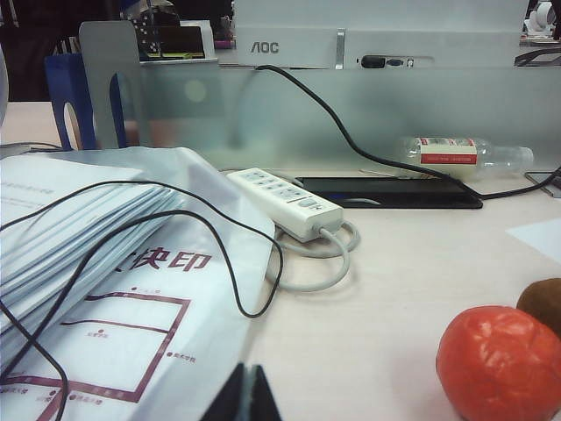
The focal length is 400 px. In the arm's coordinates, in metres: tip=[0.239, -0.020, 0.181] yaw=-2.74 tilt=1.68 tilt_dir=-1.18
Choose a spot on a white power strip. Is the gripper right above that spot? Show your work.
White power strip: at (301, 212)
Where the gripper would land: below the picture
Error right in the picture: about 0.016 m
Error up in the picture: about 0.338 m
Picture right, in the arm's axes = (cos(yaw), sin(yaw)) = (cos(-2.74), sin(-2.74)) = (-0.920, -0.391)
Picture up, in the arm's axes = (-sin(yaw), cos(yaw)) = (0.391, -0.920)
Move = error right * picture right + error up * picture up = 0.016 * (-0.920, -0.391) + 0.338 * (0.391, -0.920) = (0.117, -0.317) m
New position = tip + move = (0.239, -0.020) + (0.117, -0.317) = (0.356, -0.337) m
Length of the move = sqrt(0.117^2 + (-0.317)^2) = 0.338 m
Lined up (within 0.02 m)? 0.338 >= 0.02, so no
